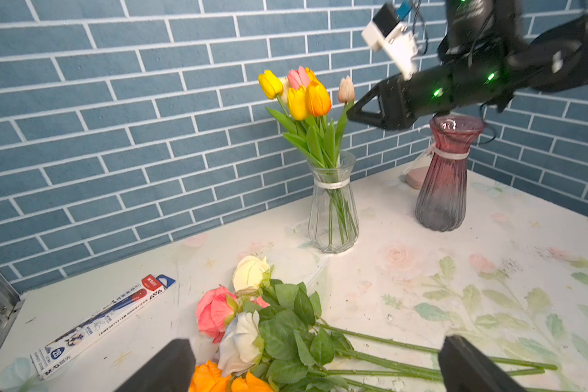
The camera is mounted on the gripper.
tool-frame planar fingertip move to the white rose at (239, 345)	left: 9 cm, down: 21 cm
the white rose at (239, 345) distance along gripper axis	14 cm
